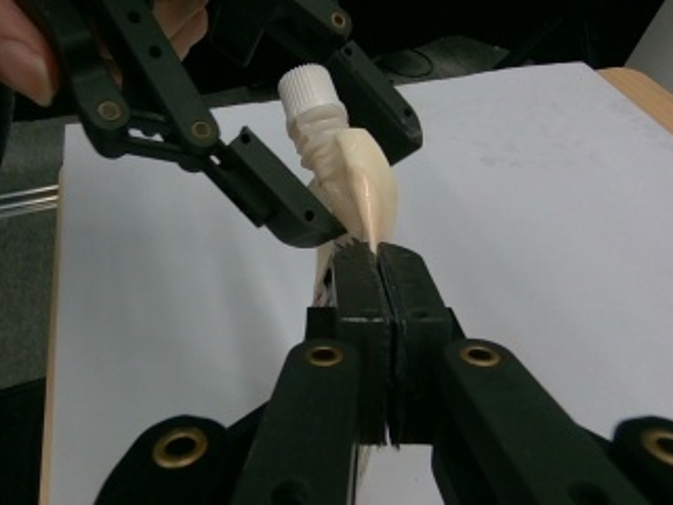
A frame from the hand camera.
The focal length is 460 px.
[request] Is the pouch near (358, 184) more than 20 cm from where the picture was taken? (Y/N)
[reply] N
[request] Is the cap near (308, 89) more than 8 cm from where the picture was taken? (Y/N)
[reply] Y
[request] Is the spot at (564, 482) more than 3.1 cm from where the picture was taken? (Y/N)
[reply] Y
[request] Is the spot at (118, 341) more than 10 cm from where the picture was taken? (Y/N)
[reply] Y
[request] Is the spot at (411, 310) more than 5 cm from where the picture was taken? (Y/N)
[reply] Y
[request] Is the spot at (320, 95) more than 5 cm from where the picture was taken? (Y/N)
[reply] Y
